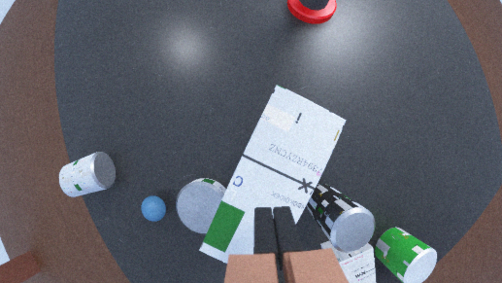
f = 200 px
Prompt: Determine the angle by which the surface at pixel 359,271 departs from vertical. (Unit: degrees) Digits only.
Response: 90

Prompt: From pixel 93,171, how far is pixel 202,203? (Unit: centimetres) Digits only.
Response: 19.4

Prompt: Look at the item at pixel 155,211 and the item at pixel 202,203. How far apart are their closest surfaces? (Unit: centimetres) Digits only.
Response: 2.6

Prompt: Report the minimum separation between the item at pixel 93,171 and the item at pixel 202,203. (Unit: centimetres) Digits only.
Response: 13.6

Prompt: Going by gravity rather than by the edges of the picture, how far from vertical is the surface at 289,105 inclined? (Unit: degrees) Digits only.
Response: 90

